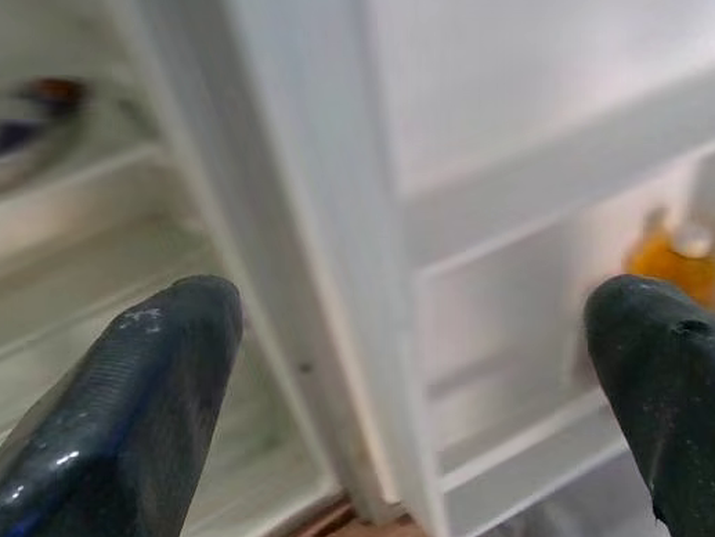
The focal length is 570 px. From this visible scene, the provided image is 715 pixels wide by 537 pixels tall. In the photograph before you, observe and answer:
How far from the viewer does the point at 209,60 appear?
266 millimetres

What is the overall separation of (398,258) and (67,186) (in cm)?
24.5

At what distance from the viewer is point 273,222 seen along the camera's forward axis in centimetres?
33.7

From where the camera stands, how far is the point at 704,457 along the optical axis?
0.220 feet

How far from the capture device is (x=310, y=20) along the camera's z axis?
21.7cm

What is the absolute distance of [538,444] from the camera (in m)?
0.522

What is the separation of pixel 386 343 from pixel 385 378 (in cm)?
4.7

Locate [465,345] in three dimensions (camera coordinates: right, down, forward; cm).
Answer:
(9.3, 6.6, 48.1)

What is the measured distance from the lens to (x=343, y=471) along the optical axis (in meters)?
0.536

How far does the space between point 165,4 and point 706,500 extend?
0.258 meters

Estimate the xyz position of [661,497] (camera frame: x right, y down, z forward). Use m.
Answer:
(0.042, 0.032, 0.076)

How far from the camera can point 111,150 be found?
40.7cm

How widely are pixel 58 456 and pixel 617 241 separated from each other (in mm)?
493

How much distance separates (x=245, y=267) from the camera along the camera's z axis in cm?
34.7

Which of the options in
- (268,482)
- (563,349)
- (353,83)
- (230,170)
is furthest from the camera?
(268,482)

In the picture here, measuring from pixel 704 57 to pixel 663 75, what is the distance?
0.037m

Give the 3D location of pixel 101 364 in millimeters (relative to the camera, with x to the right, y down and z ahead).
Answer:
(-30, 11, 66)

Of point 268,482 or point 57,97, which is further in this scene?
point 268,482

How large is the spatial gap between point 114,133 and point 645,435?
416 mm

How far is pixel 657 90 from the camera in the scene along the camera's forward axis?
14.78 inches

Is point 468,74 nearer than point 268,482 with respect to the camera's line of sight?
Yes

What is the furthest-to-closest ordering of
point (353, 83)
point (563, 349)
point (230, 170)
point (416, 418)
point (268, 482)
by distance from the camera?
point (268, 482)
point (563, 349)
point (416, 418)
point (230, 170)
point (353, 83)

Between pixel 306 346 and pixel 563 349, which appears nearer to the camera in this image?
pixel 306 346
